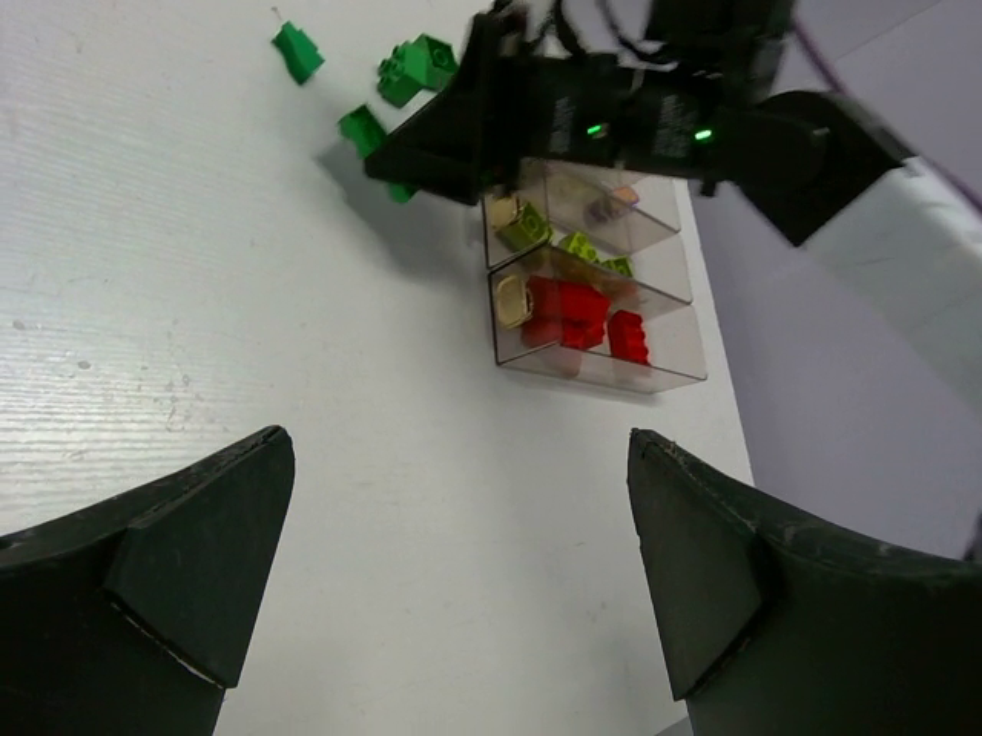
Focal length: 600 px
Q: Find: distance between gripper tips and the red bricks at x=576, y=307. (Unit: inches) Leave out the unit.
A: 14.2
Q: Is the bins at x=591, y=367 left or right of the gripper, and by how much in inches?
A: right by 3.7
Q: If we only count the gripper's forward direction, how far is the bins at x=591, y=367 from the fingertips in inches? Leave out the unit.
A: 9.1
